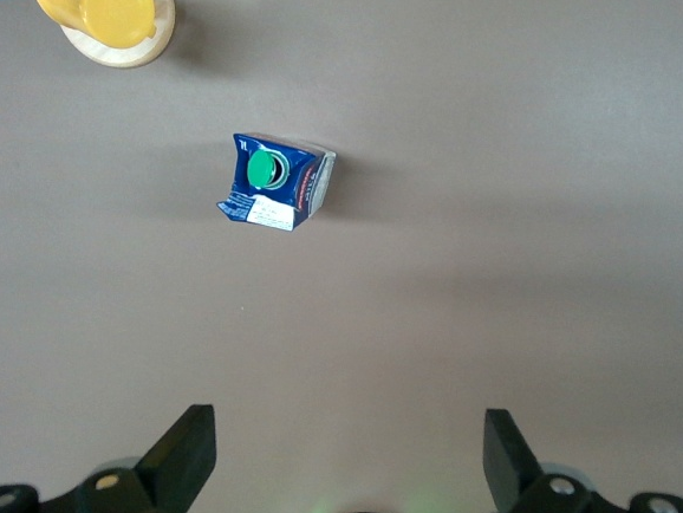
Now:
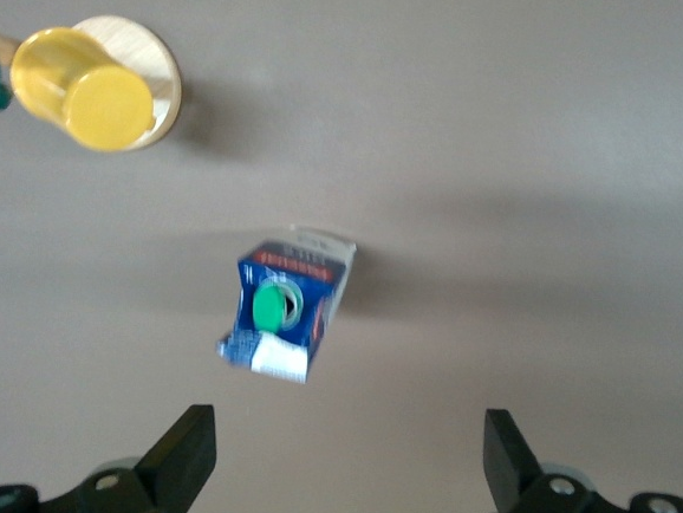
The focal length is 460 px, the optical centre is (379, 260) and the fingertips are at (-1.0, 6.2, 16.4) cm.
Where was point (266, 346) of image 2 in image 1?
[259, 205]
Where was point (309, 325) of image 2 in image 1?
[294, 189]
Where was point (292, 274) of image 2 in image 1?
[279, 147]
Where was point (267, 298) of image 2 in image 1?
[259, 159]
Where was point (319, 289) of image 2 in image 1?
[303, 157]
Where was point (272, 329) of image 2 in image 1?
[263, 188]
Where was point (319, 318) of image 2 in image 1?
[303, 191]
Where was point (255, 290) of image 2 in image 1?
[249, 156]
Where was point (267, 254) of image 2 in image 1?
[258, 136]
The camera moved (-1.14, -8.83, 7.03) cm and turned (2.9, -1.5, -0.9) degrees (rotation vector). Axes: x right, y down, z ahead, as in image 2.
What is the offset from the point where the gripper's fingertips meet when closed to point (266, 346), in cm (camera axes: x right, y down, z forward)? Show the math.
Match in image 1: (259, 205)
Lens distortion: small
Without the rotation = (259, 205) rotated by (-2.9, 1.5, 0.9) degrees = (273, 227)
Shift in y = 227 − 346 = -119 px
Pixels from centre = 227 − 260 = -33 px
Depth = (focal length × move down − pixels from centre × move ahead) / shift = (460 × (-8.83) − (-33) × 7.03) / (-119) = (-4061.8 − (-231.99)) / (-119) = -3829.81 / (-119) = 32.2 cm
Right of the camera = (x − centre x) × depth / focal length = (266 − 379) × 32.2 / 460 = -7.9 cm
Down from the camera = (y − centre y) × depth / focal length = (346 − 260) × 32.2 / 460 = 6.0 cm
From the fingertips = (right, down, depth) − fingertips = (-7.9, 6.0, 32.2) − (-1.0, 6.2, 16.4) = (-6.9, -0.2, 15.8) cm
Between the fingers? no
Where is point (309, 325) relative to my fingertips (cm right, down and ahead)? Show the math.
Match in image 1: (294, 189)
Lens distortion: small
Without the rotation = (294, 189) rotated by (-2.9, 1.5, 0.9) degrees = (308, 212)
Shift in y = 212 − 325 = -113 px
Pixels from centre = 212 − 260 = -48 px
Depth = (focal length × move down − pixels from centre × move ahead) / shift = (460 × (-8.83) − (-48) × 7.03) / (-113) = (-4061.8 − (-337.44)) / (-113) = -3724.36 / (-113) = 33.0 cm
Right of the camera = (x − centre x) × depth / focal length = (309 − 379) × 33.0 / 460 = -5.0 cm
Down from the camera = (y − centre y) × depth / focal length = (325 − 260) × 33.0 / 460 = 4.7 cm
From the fingertips = (right, down, depth) − fingertips = (-5.0, 4.7, 33.0) − (-1.0, 6.2, 16.4) = (-4.0, -1.5, 16.6) cm
Between the fingers? no
